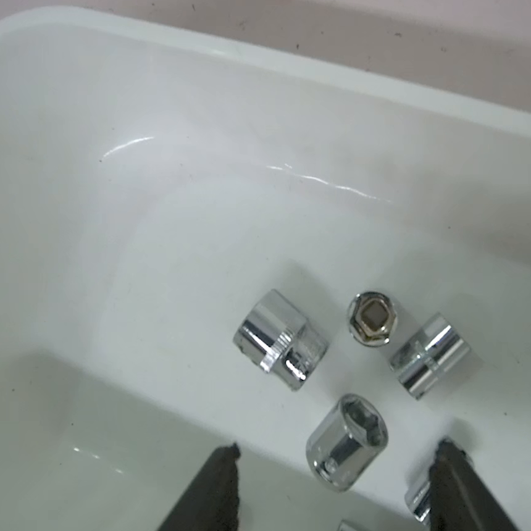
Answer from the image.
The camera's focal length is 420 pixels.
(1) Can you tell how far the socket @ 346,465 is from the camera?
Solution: about 150 mm
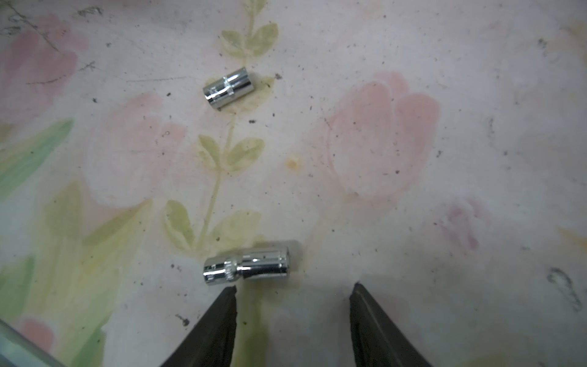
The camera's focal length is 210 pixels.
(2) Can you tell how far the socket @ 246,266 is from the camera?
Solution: about 101 mm
